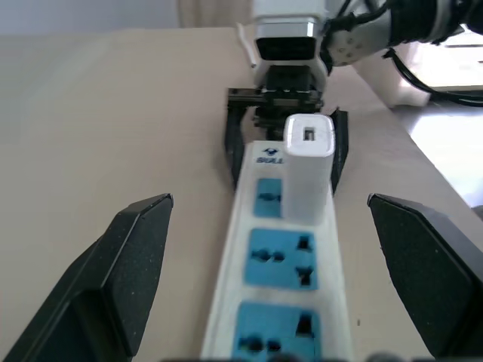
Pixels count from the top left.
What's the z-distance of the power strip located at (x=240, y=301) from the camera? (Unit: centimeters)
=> Approx. 12.9 cm.
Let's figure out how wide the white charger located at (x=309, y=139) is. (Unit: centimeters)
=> Approx. 2.2 cm.
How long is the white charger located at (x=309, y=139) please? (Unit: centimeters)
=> Approx. 5.7 cm.
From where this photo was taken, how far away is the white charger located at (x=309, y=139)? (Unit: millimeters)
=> Approx. 141 mm.
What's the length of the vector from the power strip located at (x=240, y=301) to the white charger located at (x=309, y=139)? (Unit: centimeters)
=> Approx. 8.0 cm.
